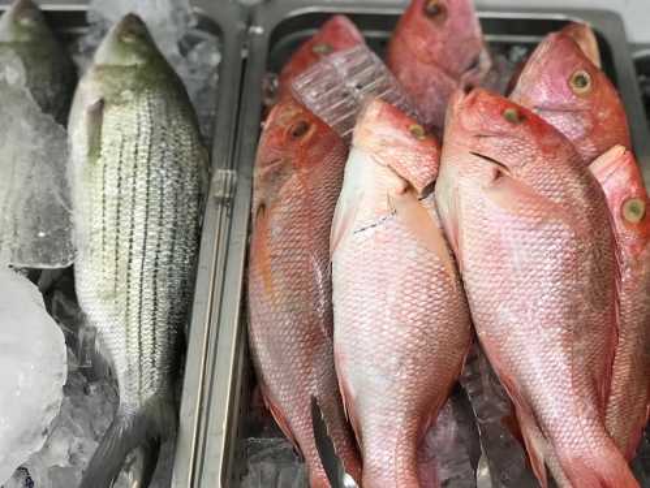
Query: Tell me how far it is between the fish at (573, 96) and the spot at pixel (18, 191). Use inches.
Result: 20.2
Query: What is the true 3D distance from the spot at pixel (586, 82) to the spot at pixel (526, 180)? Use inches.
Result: 7.2
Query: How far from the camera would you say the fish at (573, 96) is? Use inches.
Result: 44.9
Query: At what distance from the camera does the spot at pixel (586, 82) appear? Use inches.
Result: 45.0
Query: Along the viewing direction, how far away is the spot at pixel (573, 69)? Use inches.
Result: 45.2
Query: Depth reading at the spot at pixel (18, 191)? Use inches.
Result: 43.1
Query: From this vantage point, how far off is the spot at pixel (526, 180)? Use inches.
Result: 39.8
